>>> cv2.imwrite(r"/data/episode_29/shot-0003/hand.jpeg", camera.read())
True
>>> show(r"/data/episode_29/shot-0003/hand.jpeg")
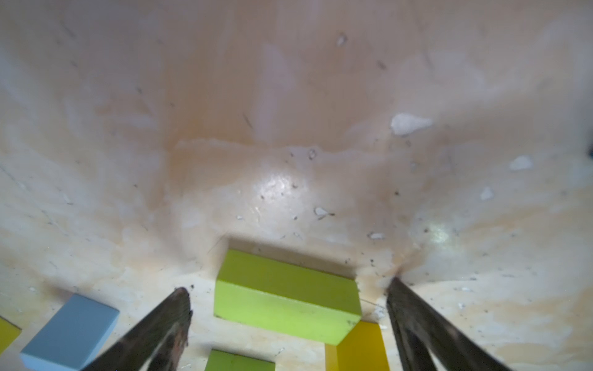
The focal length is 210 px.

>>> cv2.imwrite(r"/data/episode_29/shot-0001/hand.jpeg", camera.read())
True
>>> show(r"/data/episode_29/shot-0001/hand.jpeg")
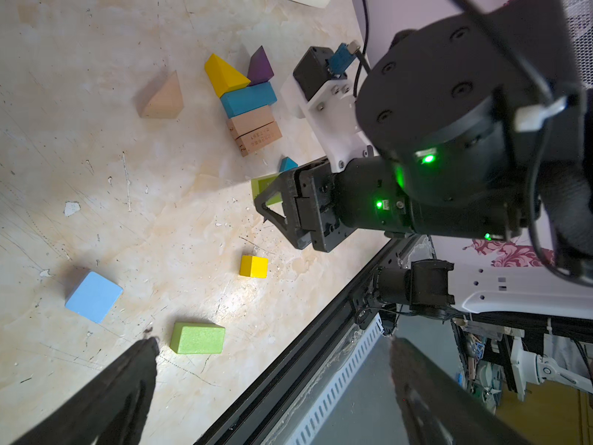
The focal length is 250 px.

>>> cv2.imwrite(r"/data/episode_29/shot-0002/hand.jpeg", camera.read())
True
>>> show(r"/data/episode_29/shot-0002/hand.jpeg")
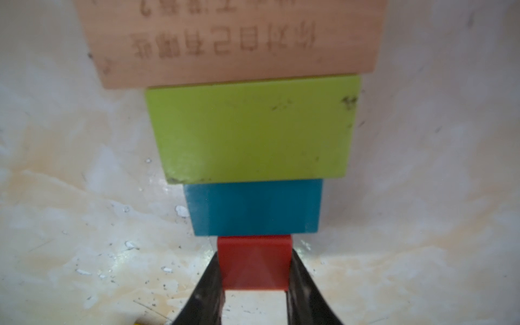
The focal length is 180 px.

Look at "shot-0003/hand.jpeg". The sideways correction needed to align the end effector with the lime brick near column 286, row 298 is 0.002 m left.
